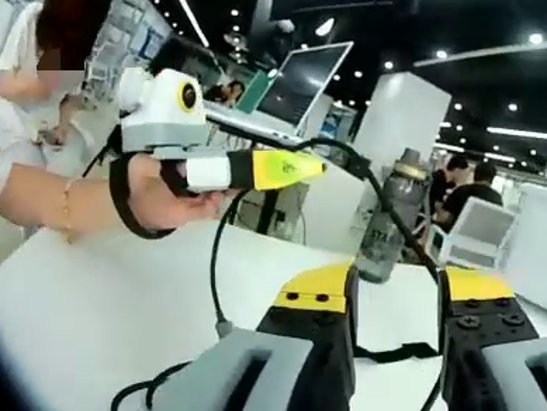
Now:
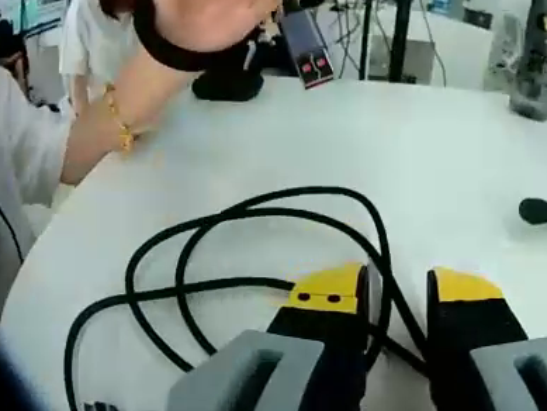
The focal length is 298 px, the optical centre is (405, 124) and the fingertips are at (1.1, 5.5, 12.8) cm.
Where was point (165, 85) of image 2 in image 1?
[112, 222]
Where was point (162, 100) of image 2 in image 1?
[105, 226]
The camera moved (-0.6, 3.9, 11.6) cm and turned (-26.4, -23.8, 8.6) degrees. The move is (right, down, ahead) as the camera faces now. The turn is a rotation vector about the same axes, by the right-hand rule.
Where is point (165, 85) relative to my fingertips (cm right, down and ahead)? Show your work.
In image 1: (112, 222)
Lens distortion: too large to triangulate
Depth ≈ 14.7 cm
Right of the camera ≈ -15.8 cm
Down from the camera ≈ -2.6 cm
From the fingertips = (right, down, depth) - fingertips = (-15.8, -2.6, 14.7) - (1.1, 5.5, 12.8) = (-16.9, -8.1, 1.9) cm
Would closing now pinch that exact spot? no
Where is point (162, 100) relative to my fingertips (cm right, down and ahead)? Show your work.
In image 1: (105, 226)
Lens distortion: too large to triangulate
Depth ≈ 15.6 cm
Right of the camera ≈ -17.0 cm
Down from the camera ≈ -1.6 cm
From the fingertips = (right, down, depth) - fingertips = (-17.0, -1.6, 15.6) - (1.1, 5.5, 12.8) = (-18.1, -7.1, 2.8) cm
Would closing now pinch that exact spot? no
